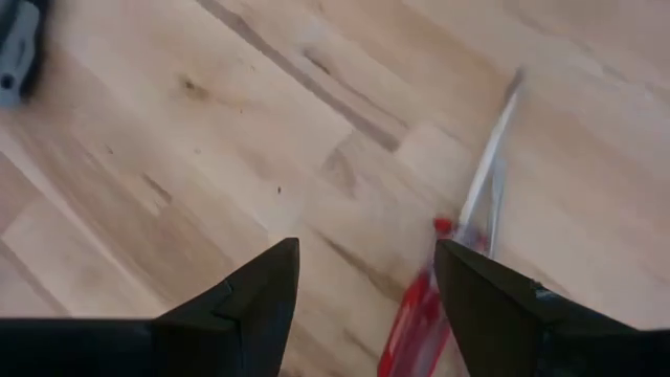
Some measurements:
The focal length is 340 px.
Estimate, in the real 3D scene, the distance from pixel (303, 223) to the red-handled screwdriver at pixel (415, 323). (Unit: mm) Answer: 91
